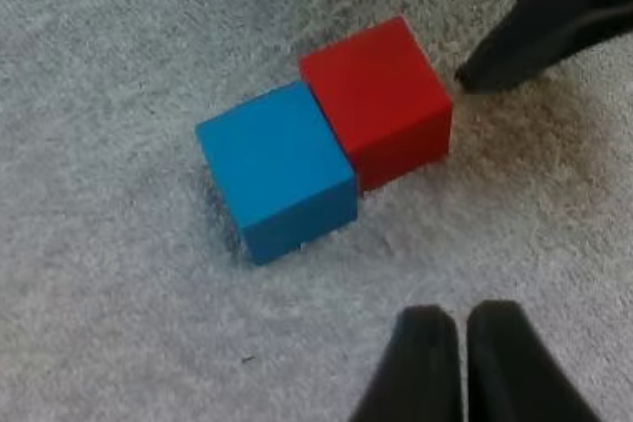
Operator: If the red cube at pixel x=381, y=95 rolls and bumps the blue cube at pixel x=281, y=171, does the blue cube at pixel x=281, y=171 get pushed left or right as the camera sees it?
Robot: Left.
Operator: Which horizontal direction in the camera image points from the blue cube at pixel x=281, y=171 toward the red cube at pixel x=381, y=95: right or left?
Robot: Right.
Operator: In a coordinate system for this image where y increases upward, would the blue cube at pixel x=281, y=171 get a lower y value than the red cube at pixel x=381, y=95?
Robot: Yes.
